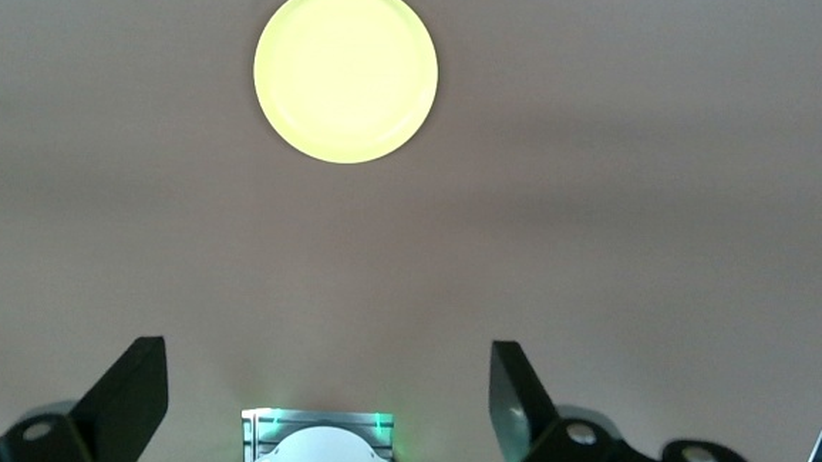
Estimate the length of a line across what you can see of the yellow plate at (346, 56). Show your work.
Physical size ≈ 18.4 cm
Edge pixels: (255, 72), (437, 72)
Size in the image = 437 − 255 = 182 px
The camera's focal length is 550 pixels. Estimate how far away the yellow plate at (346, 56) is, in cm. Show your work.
Distance = focal length × physical size ÷ size in the image = 550 × 18.4 ÷ 182 = 55.6 cm
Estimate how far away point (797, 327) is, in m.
0.670
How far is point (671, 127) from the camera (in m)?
0.590
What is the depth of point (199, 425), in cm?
70.7
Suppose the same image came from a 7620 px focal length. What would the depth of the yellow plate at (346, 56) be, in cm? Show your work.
Distance = focal length × physical size ÷ size in the image = 7620 × 18.4 ÷ 182 = 770.4 cm
